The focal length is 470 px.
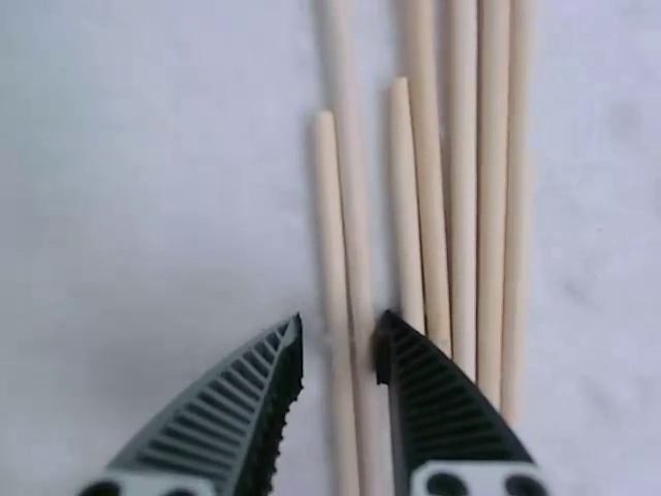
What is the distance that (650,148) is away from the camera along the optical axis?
0.116 metres

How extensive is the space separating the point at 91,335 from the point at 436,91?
0.118 m

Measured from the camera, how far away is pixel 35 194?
0.124m

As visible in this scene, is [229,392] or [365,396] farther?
[365,396]

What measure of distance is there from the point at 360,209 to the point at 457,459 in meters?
0.064

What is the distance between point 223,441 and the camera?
89 millimetres

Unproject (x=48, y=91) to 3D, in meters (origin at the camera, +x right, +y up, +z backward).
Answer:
(-0.067, 0.037, -0.115)

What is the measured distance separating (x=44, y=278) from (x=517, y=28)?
0.453ft

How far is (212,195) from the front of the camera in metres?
0.124

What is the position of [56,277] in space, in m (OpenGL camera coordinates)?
(-0.074, -0.010, -0.133)

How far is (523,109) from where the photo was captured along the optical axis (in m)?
0.113

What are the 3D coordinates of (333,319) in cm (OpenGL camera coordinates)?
(0.4, -2.2, -13.7)

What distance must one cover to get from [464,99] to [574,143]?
0.030 metres

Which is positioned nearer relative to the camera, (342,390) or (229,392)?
(229,392)

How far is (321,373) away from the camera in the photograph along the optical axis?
5.70 inches

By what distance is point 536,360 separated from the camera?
0.139 m

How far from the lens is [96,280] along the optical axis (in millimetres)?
133

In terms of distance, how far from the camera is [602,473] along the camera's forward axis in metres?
0.155

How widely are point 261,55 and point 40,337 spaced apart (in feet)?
0.340

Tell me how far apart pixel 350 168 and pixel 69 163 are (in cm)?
7.2

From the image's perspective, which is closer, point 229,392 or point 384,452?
point 229,392
